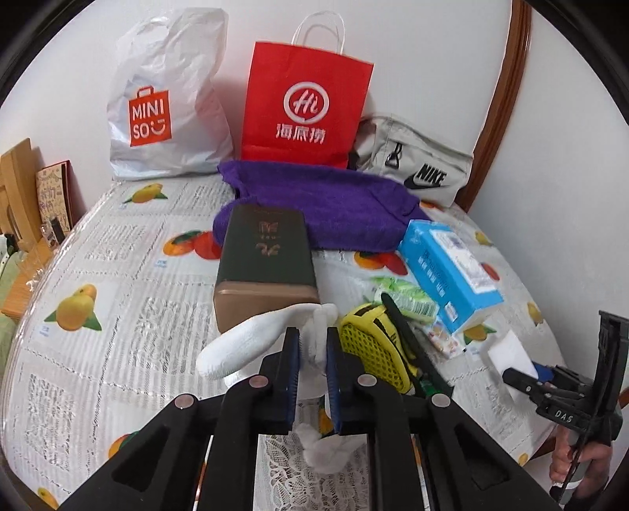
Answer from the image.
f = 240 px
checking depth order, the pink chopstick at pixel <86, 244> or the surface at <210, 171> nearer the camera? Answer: I don't see a pink chopstick.
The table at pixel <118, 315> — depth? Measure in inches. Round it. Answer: 7 inches
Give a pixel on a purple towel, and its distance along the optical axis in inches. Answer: <326, 204>, 16 inches
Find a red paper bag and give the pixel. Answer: <307, 105>
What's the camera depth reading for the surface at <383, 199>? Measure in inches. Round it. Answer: 18 inches
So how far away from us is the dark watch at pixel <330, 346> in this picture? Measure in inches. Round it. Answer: I don't see the dark watch anywhere in the frame.
